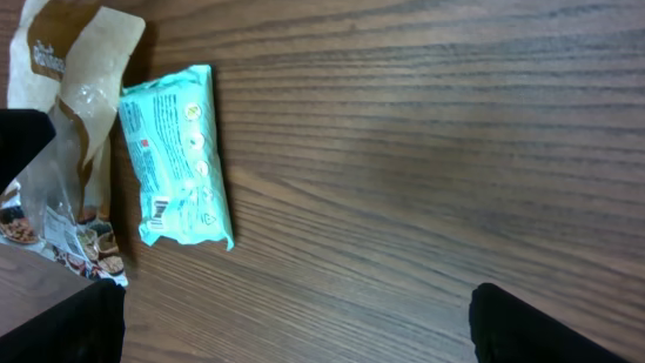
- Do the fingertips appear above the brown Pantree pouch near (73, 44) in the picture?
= no
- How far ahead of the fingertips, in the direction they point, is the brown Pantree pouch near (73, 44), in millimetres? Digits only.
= 204
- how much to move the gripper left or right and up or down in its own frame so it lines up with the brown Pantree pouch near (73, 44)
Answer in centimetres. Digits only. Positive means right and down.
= (-16.6, -3.6)
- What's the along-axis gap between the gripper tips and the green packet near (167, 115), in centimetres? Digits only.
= 17.2
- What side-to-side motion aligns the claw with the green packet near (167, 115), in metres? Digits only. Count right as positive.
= -0.094
